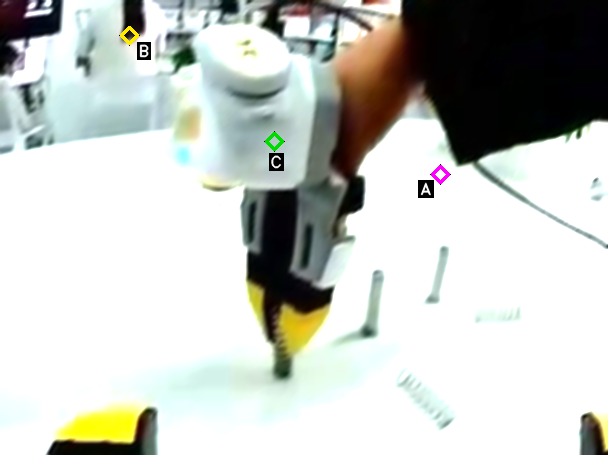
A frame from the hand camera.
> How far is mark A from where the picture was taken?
828 mm
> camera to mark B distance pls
2027 mm
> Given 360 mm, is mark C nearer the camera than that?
Yes
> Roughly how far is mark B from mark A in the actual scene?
2014 mm
